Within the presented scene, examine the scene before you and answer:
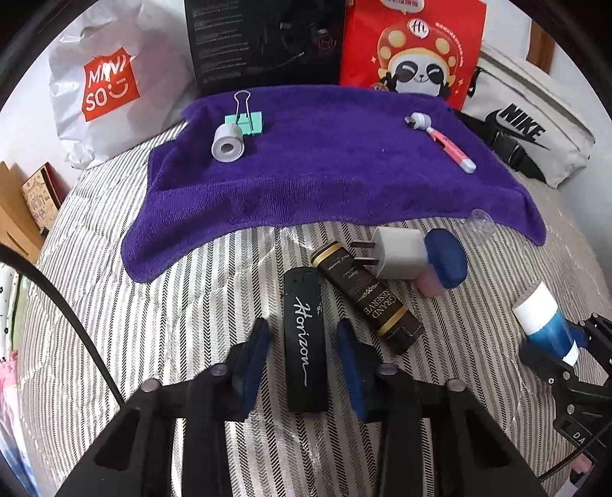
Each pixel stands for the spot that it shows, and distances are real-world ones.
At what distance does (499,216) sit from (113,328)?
335mm

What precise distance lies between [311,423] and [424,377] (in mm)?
67

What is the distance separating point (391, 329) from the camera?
0.115 m

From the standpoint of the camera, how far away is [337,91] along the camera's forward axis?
0.240 metres

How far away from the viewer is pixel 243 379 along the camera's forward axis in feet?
0.241

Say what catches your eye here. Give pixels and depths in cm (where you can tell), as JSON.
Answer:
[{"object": "blue-lidded jar", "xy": [445, 262], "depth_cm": 11.0}, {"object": "white charger", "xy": [398, 256], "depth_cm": 12.1}, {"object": "white Nike bag", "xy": [524, 130]}, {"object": "red panda bag", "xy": [412, 50]}, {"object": "clear plastic cap", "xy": [481, 222]}, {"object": "pink pen", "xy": [449, 147], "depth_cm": 21.1}]

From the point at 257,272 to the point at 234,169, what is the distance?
0.346 feet

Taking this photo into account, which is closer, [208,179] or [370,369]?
[370,369]

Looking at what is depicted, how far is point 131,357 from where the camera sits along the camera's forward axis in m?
0.113

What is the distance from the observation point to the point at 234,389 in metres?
0.070

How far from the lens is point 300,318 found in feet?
0.388

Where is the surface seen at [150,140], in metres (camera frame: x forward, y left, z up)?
(0.249, 0.217, 0.179)

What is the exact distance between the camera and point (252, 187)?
0.132m

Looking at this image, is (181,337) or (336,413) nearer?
(336,413)

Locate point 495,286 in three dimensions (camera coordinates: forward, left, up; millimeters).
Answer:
(138, -152, -17)

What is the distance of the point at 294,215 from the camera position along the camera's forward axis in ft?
0.500

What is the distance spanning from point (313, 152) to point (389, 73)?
0.680 ft
